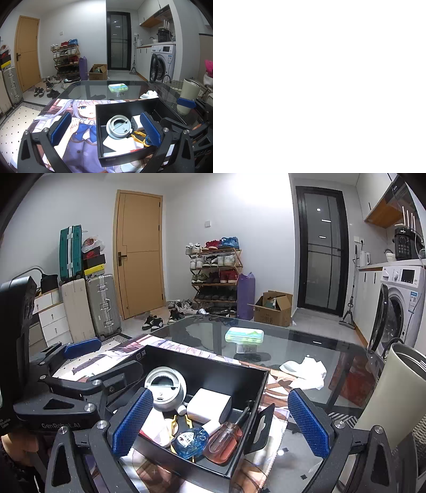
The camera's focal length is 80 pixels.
the table near (93,87) distance to camera ... 45.1 cm
depth at the black box near (119,110) ... 18.7 cm
nearer to lens (the spot at pixel (108,142) / the spot at pixel (127,61)) ... The spot at pixel (108,142)
nearer to lens (the spot at pixel (83,142) / the spot at pixel (123,22)) ... The spot at pixel (83,142)
deeper of the spot at pixel (157,79) and the spot at pixel (122,146) ... The spot at pixel (157,79)
the spot at pixel (106,63) depth ... 193.9 cm
true distance the spot at pixel (122,146) to the black box near (119,110) ... 8.5 cm
real distance the spot at pixel (127,61) to the table near (93,87) ... 235.9 cm
